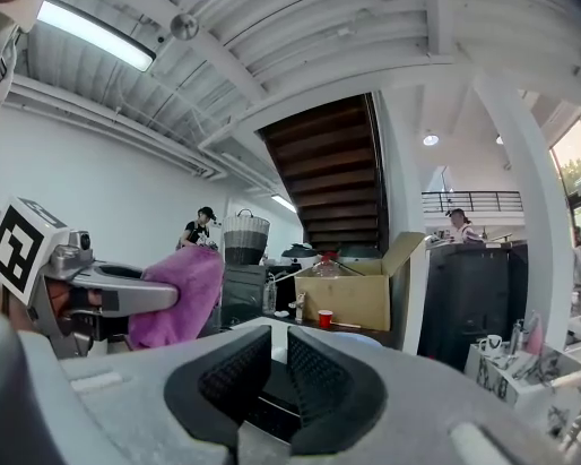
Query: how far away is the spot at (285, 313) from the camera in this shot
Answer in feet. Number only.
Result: 3
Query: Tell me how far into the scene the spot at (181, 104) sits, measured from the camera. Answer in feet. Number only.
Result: 5
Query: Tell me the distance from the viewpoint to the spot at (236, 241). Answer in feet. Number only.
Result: 5
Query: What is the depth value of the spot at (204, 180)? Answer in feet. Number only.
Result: 9
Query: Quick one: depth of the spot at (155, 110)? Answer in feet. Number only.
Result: 5
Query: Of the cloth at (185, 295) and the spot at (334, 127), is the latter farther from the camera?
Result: Yes
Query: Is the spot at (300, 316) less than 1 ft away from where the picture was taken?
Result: No
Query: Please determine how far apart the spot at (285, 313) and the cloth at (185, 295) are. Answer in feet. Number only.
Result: 3
